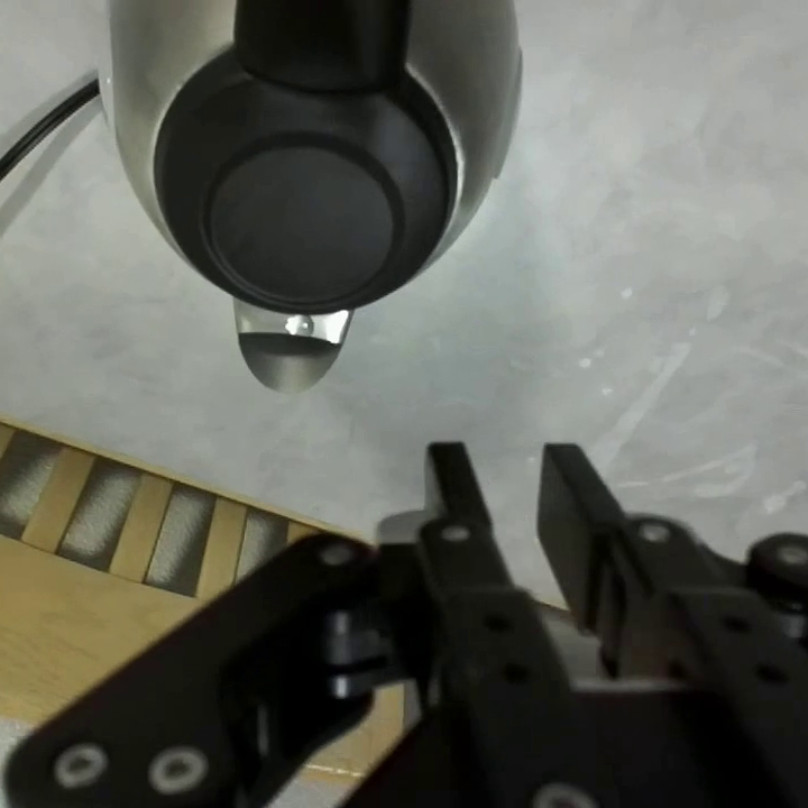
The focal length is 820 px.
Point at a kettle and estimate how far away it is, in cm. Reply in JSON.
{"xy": [310, 113], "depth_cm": 20.8}
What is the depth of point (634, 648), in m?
0.12
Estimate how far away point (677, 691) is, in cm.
9.5
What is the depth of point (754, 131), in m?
0.44
